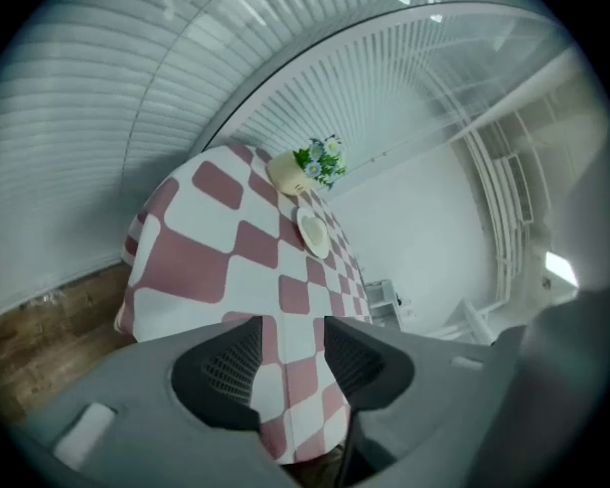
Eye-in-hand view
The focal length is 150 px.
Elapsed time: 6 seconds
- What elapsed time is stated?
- The stated elapsed time is 6 seconds.
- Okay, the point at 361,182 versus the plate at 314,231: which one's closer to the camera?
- the plate at 314,231
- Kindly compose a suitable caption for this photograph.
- A gripper approaches a checkered table set with a dish and a container of flowers beside a window with blinds.
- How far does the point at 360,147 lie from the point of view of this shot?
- roughly 0.77 meters
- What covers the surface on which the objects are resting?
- The surface is covered with a checkered cloth in white and a dusky pinkish red.
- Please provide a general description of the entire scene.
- A wide-angle view, tilted to one side, shows a table with a checkered cloth beside windows fitted with white blinds. A pale container of blue and white flowers and a light-coloured dish rest on the table. The dark fingers of a gripper extend into view from the bottom, and a pale room is visible in the background.
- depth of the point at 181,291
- roughly 0.12 meters
